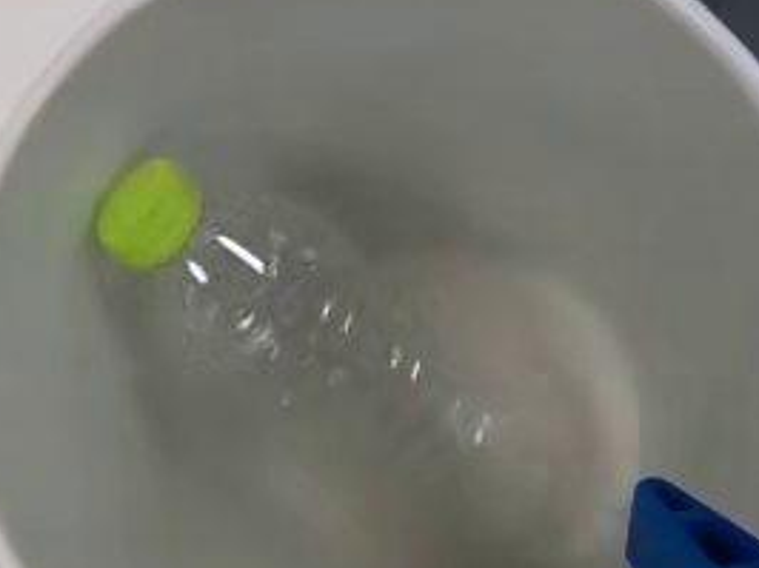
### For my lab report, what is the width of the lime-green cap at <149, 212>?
Approx. 34 millimetres

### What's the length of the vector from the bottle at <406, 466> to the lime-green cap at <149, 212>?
Approx. 178 millimetres

